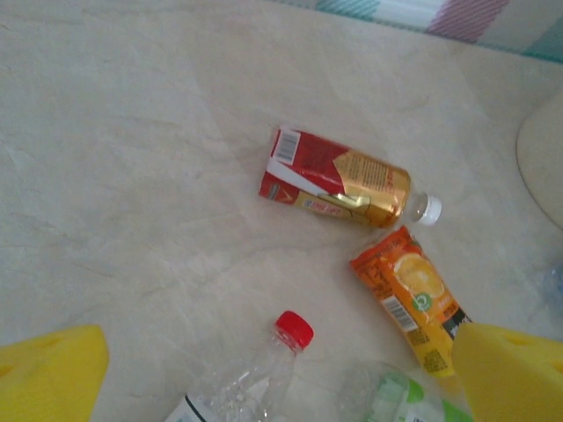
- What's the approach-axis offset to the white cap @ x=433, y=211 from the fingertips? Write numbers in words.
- nine inches
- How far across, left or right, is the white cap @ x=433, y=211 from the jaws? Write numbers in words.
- six inches to the right
